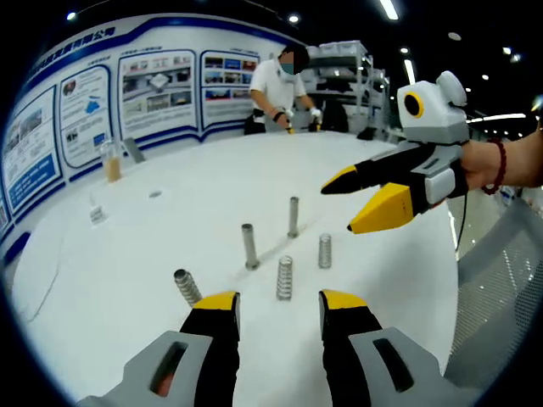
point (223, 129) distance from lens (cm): 221.5
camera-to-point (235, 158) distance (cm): 63.7
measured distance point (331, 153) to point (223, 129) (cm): 195.8
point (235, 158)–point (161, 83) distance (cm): 178.0
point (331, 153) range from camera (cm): 71.9
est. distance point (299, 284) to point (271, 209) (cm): 16.3
